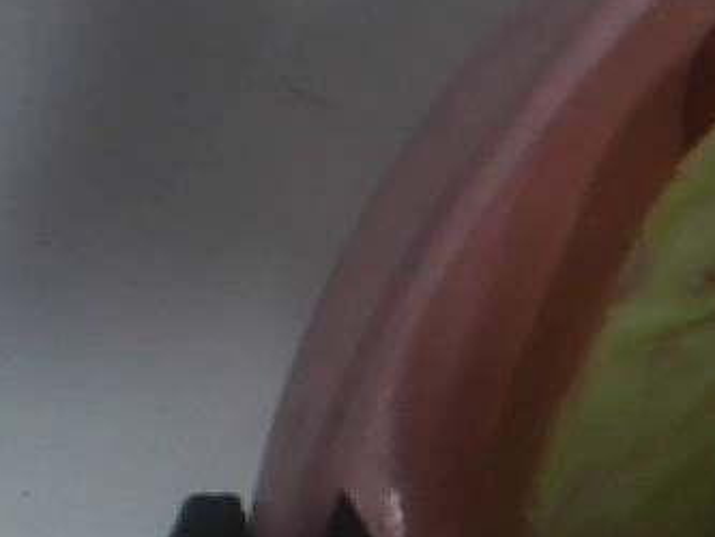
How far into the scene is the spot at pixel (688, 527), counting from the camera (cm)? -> Maybe 14 cm.
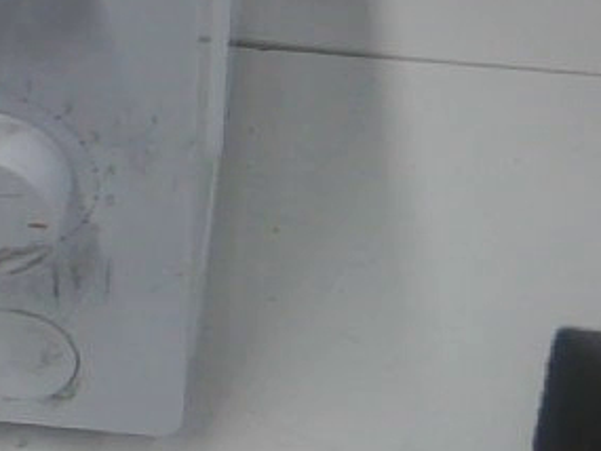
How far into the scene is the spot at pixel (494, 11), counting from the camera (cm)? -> Maybe 56 cm.
